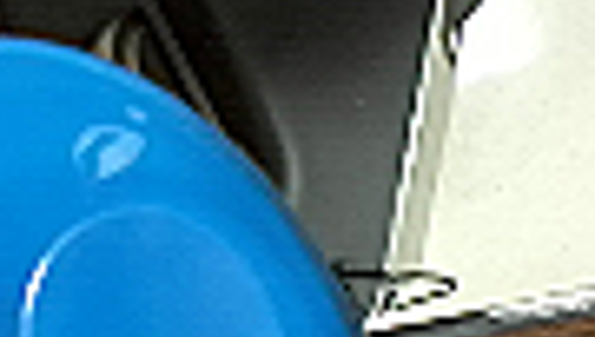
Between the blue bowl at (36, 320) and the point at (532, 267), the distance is sixty-nine centimetres.
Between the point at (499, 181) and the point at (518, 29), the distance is eighteen centimetres.
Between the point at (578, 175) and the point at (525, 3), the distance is twenty-one centimetres.
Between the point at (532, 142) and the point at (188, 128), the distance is sixty-five centimetres.
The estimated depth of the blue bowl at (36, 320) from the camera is seventeen centimetres.
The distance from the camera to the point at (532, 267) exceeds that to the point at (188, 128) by sixty-two centimetres.
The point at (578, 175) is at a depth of seventy-one centimetres.
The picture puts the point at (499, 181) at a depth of seventy-three centimetres.
